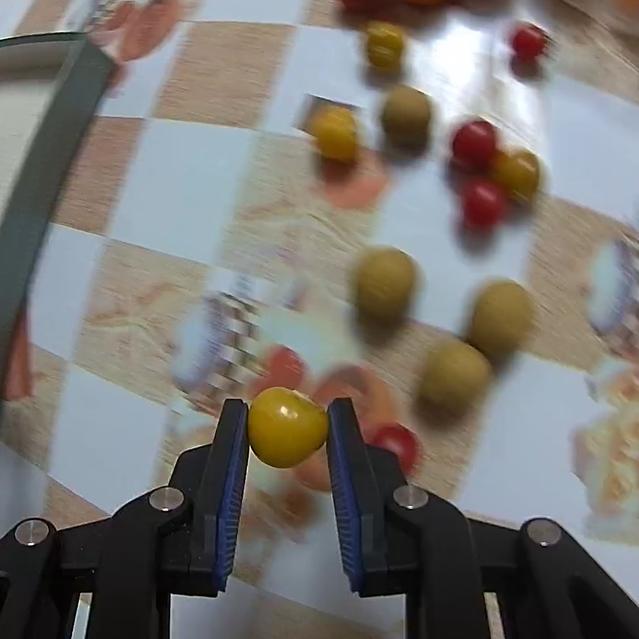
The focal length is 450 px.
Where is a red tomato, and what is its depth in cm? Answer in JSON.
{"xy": [475, 141], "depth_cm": 15.3}
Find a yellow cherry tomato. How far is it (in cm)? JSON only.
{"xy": [286, 423], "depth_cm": 10.8}
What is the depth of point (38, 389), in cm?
21.4
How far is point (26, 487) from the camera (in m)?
0.211
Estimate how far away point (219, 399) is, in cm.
18.7
